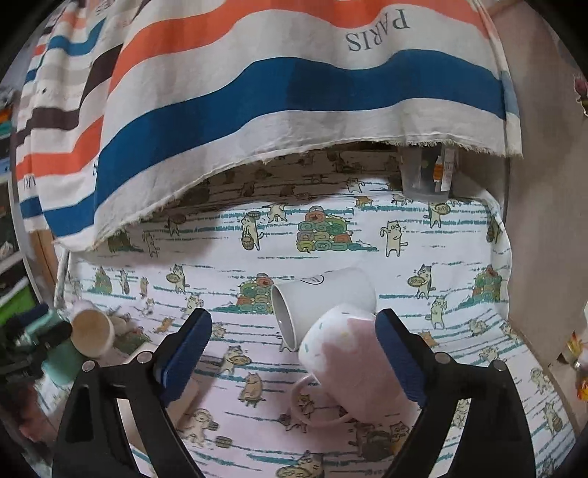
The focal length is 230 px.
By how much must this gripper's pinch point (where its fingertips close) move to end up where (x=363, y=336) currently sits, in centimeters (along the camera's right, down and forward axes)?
(5.3, 3.2, 3.0)

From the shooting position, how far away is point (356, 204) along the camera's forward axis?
28.5 centimetres

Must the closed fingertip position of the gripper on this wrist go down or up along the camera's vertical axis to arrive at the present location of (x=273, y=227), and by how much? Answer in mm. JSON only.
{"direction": "up", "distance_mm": 65}

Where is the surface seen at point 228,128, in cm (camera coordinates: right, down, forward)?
(-8.0, -14.5, 23.9)

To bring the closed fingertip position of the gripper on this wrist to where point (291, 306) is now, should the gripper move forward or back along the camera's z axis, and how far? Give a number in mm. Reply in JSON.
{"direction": "forward", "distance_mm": 94}

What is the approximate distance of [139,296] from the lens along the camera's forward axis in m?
0.365

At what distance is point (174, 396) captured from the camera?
0.206ft

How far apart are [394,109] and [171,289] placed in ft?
1.465

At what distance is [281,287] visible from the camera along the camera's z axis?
242 millimetres

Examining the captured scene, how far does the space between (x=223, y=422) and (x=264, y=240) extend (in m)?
0.236

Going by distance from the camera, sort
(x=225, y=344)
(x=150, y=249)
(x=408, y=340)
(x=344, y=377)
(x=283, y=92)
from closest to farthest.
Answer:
(x=408, y=340) < (x=344, y=377) < (x=283, y=92) < (x=225, y=344) < (x=150, y=249)

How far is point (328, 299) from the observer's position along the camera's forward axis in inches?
9.30

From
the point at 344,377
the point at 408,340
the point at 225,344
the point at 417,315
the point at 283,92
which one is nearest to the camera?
the point at 408,340

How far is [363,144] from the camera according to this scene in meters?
0.404

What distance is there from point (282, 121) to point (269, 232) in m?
0.154

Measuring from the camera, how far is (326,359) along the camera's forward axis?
162 mm

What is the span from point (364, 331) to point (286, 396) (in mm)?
108

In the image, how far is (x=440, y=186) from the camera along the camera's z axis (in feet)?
0.817

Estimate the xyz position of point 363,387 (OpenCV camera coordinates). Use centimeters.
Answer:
(5.1, 10.2, 13.8)

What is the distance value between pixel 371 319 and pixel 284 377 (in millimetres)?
117

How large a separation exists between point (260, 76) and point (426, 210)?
267 millimetres

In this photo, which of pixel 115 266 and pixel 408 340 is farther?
pixel 115 266

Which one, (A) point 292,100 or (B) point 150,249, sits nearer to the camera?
(A) point 292,100

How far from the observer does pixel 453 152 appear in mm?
229

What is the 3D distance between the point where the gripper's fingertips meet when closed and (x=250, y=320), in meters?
0.208

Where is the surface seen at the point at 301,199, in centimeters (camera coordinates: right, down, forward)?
(1.1, -7.0, 31.8)

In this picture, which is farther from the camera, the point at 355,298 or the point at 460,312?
the point at 460,312
